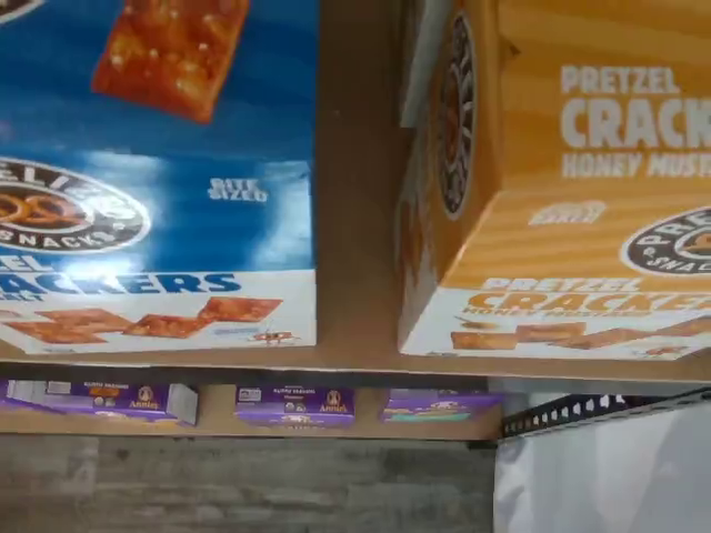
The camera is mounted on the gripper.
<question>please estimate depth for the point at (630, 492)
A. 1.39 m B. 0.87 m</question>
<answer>B.</answer>
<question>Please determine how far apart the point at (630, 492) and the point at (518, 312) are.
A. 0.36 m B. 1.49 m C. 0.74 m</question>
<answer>C.</answer>
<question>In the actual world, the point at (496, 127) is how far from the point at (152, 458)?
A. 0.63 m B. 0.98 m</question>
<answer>B.</answer>
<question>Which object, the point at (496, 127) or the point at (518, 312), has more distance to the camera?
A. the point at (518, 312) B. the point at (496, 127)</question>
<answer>A.</answer>
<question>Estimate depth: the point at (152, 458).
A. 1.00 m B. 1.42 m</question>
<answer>A.</answer>
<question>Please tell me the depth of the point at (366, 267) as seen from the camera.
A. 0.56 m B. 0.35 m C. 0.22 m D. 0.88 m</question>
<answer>B.</answer>
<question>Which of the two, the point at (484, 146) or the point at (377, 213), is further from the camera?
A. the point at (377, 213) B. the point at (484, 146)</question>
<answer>A.</answer>
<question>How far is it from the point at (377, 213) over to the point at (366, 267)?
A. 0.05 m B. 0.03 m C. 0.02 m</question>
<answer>B.</answer>
